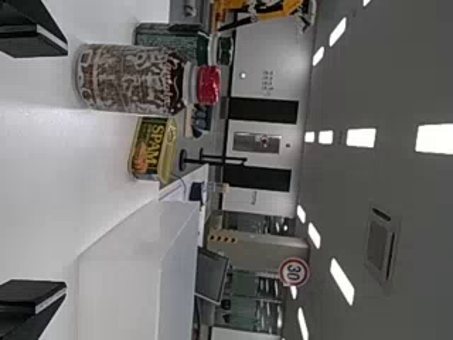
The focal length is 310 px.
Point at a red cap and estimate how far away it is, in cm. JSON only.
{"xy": [210, 74], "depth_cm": 29.0}
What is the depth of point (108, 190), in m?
0.38
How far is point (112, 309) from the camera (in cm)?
32.8
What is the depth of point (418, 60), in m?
3.19
